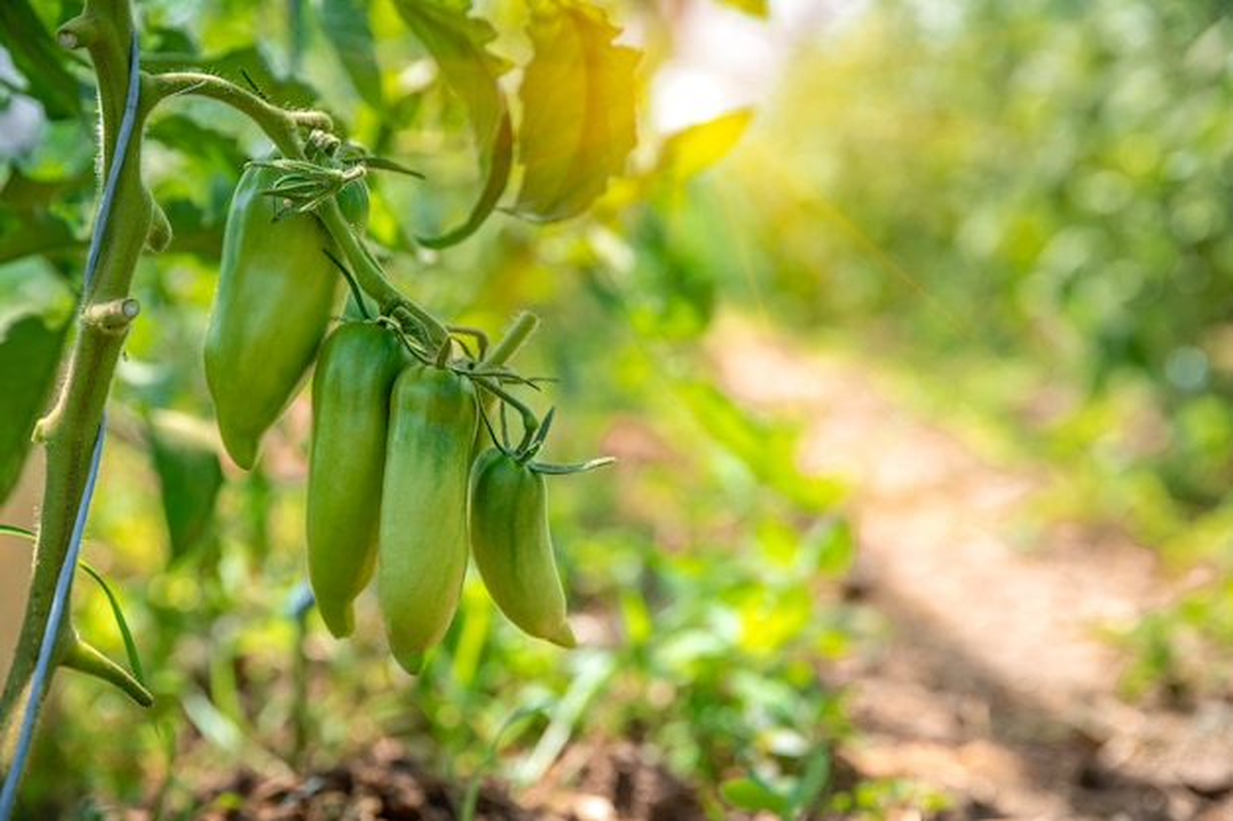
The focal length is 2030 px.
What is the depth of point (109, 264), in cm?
57.7
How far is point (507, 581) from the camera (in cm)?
61.5
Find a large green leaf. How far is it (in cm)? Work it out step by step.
Position in the image: (186, 477)
Opposite edges: (176, 412), (192, 548)
Size in the image = sqrt((192 - 176)^2 + (548 - 412)^2) = 137 px
Actual size ≈ 5.5 cm
Distance from the camera = focal length * actual size / size in the image = 2030 * 5.5 / 137 = 81.5 cm
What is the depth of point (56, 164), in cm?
82.8
